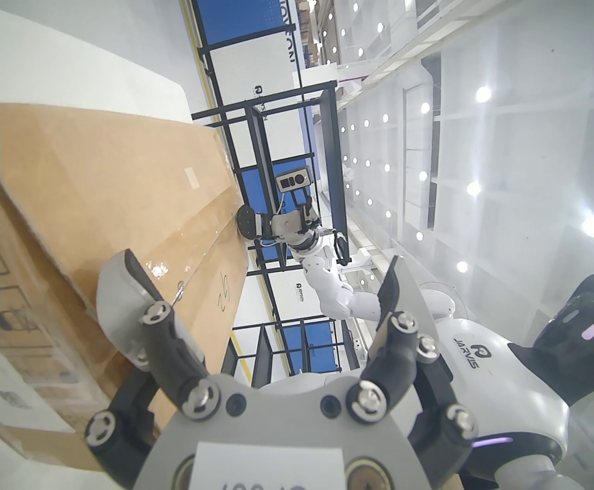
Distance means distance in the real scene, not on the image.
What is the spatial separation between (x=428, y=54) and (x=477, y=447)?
521.9 cm

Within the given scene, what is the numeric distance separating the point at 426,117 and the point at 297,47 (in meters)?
2.984

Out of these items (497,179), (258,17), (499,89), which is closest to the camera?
(258,17)

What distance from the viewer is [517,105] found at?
276.9 centimetres

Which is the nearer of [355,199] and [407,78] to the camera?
[407,78]

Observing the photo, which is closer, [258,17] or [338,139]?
[338,139]

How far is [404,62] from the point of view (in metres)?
3.791

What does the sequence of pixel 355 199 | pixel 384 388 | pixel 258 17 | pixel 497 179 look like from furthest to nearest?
pixel 355 199, pixel 497 179, pixel 258 17, pixel 384 388

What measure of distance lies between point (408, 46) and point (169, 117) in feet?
15.294

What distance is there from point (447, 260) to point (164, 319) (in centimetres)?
561.1

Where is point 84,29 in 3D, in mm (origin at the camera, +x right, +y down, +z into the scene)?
(-995, -1093, 948)

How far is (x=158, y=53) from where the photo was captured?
1.642 metres

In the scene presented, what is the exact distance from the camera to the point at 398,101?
4359 mm

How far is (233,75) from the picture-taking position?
255.8cm

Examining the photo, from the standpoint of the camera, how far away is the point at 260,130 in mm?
1139

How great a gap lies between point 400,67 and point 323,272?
528.8 centimetres

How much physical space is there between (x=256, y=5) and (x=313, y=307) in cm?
407.7

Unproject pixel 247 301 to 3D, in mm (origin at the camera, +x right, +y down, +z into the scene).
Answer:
(-469, 685, 2878)

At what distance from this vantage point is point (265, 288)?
3606 millimetres

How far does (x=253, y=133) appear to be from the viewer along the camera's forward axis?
3.002 ft

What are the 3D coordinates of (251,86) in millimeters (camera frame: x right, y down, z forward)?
(-385, -1959, 2606)

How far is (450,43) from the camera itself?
10.662 ft
